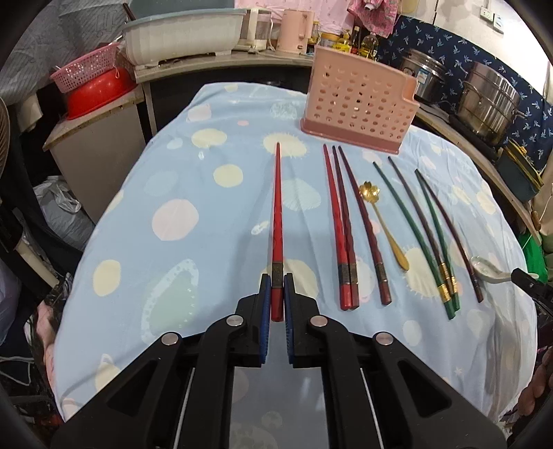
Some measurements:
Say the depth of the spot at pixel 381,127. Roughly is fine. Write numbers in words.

twenty-nine centimetres

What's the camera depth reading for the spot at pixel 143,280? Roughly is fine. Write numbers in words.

fourteen centimetres

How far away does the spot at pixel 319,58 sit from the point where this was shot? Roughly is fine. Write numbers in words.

twenty-three centimetres

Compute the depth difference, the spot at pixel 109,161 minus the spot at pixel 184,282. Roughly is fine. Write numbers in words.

thirty-six centimetres

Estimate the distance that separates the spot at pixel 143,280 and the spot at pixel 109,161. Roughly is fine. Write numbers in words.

sixty-one centimetres

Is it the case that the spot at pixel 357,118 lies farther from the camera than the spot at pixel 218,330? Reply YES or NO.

YES

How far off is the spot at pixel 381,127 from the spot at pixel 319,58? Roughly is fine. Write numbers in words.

fifteen centimetres

